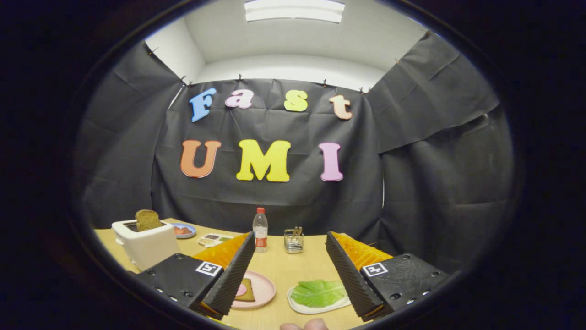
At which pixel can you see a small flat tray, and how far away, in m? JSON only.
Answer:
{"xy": [214, 239], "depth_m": 0.539}

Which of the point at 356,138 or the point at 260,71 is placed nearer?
the point at 356,138

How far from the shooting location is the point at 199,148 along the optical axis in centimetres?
89.2

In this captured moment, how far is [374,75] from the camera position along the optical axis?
1.451 meters

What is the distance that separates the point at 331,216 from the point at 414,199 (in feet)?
1.940

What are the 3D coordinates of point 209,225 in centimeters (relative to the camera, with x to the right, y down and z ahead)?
(-58.8, 44.9, 78.8)

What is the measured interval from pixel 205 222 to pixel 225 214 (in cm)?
18.0

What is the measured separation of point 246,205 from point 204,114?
879 millimetres

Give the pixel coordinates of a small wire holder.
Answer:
[293,240]

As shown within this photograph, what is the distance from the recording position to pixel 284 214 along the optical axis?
0.916 m

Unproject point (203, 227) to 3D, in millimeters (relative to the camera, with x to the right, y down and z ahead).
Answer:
(-582, 421, 698)

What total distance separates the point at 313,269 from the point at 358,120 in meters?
1.223

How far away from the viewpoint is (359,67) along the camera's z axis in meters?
1.464

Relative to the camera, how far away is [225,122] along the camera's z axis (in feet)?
3.198

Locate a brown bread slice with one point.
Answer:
(147, 220)

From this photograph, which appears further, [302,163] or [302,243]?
[302,163]

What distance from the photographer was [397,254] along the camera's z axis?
65.2cm

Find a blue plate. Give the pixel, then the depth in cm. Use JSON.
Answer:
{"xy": [184, 230], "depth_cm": 51.7}

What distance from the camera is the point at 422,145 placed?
630mm

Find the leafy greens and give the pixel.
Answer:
[319,292]

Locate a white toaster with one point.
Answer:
(145, 245)

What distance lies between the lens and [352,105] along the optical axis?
1.164 meters

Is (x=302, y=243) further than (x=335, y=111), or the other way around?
(x=335, y=111)
